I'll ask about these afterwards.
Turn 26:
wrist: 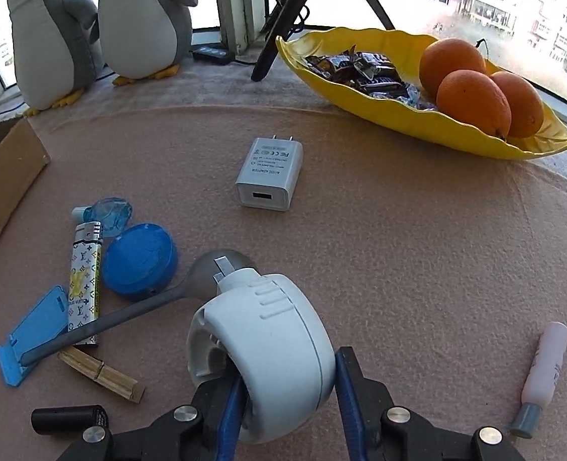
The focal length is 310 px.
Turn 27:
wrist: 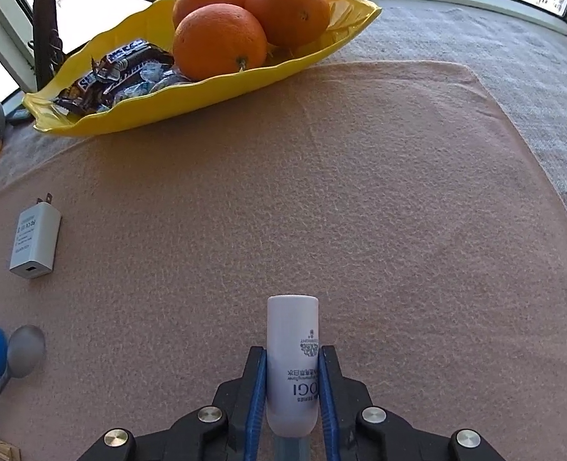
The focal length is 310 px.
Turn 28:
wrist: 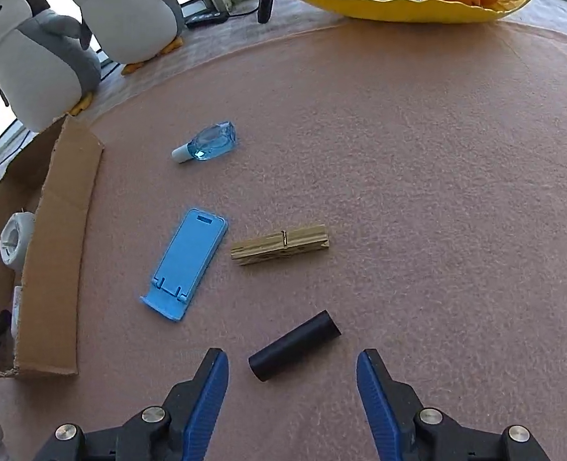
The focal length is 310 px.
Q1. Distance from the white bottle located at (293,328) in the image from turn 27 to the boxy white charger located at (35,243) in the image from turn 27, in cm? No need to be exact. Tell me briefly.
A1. Straight line: 18 cm.

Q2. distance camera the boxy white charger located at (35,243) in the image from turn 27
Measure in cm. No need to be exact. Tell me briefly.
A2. Roughly 16 cm from the viewpoint.

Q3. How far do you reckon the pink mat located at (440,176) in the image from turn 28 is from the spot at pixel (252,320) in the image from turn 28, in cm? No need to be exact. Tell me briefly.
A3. About 15 cm, straight-line.

